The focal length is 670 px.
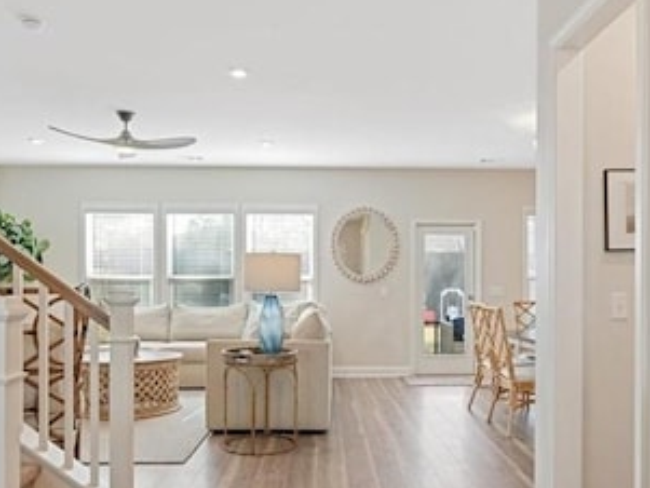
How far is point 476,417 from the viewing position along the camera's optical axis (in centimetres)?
583

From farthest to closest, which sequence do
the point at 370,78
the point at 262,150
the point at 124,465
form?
the point at 262,150 > the point at 370,78 > the point at 124,465

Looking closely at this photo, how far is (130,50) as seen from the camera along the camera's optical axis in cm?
435

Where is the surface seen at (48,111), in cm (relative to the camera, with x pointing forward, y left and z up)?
(594, 241, 114)

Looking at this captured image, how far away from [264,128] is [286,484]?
3698 mm

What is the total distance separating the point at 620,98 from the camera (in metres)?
3.24

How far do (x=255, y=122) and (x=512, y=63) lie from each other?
2.57 meters

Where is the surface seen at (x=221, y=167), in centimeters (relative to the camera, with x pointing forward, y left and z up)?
(867, 133, 97)

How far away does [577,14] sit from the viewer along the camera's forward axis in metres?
2.72

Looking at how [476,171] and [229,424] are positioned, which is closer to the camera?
[229,424]

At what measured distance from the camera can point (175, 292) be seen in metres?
8.63

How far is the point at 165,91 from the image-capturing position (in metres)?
5.30

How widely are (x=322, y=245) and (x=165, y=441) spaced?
419cm

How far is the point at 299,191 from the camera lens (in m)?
8.70

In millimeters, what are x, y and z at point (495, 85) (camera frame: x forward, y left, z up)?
(5029, -1268, 1166)

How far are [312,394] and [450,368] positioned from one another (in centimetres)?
382

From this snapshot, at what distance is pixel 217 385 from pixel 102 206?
432cm

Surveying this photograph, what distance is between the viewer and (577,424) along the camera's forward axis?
2919 millimetres

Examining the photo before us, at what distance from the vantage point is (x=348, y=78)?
4.89 m

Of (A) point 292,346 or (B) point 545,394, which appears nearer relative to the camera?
(B) point 545,394

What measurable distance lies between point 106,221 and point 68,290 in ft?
19.3

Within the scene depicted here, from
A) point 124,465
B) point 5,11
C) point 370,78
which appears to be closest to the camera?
point 124,465

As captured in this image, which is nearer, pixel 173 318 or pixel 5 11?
pixel 5 11
